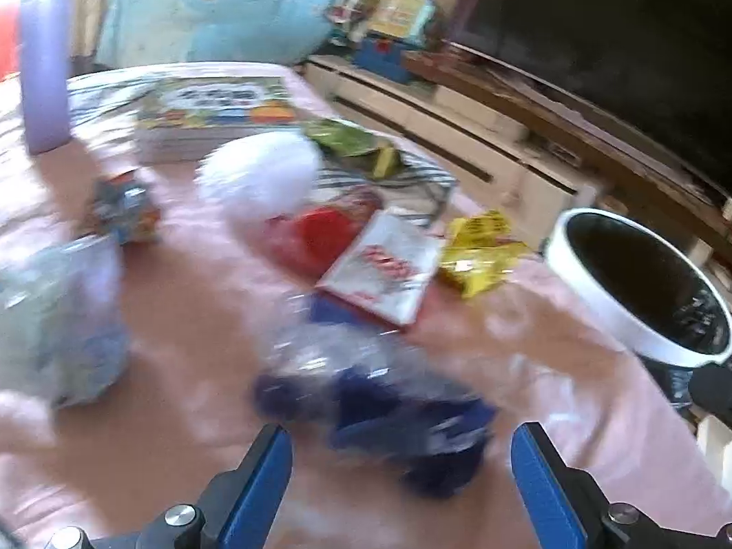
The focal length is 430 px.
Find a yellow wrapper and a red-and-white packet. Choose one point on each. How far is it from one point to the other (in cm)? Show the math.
Yellow wrapper: at (478, 253), depth ≈ 27.6 cm
Red-and-white packet: at (382, 271), depth ≈ 24.6 cm
Gap across the image ≈ 6.4 cm
Depth gap = 27.6 − 24.6 = 3.0 cm
Straight-line distance = √(gap across the image² + depth gap²) = √(6.4² + 3.0²) = 7.1 cm
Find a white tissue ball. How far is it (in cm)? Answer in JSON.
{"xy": [262, 174], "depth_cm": 27.5}
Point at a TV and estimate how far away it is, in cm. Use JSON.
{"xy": [651, 29], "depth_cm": 85.7}
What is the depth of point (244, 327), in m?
0.24
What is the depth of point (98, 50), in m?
1.43
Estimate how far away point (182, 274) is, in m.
0.25
